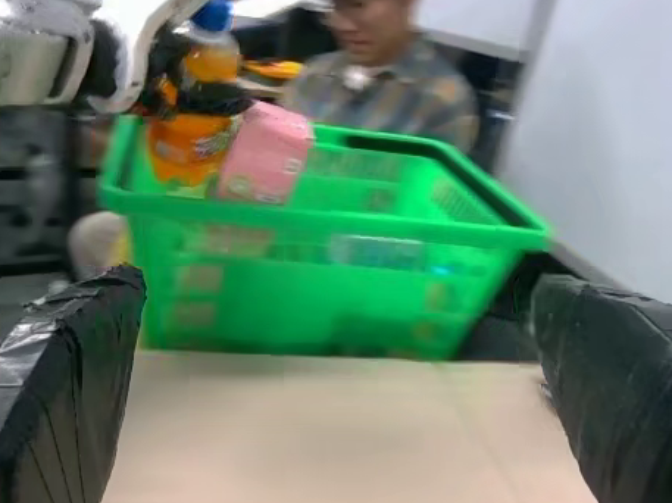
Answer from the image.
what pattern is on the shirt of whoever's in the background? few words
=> plaid / checked
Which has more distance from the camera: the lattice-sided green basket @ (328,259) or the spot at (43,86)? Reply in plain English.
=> The lattice-sided green basket @ (328,259) is deeper.
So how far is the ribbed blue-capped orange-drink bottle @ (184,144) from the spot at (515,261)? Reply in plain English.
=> About 34.0 cm.
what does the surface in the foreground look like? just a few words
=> plain, pale beige tabletop
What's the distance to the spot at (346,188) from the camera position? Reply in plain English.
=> I'd say 79.9 cm.
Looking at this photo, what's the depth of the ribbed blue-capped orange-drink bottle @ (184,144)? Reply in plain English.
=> 46.9 cm.
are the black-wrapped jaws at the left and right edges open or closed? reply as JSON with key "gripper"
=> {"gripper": "open"}
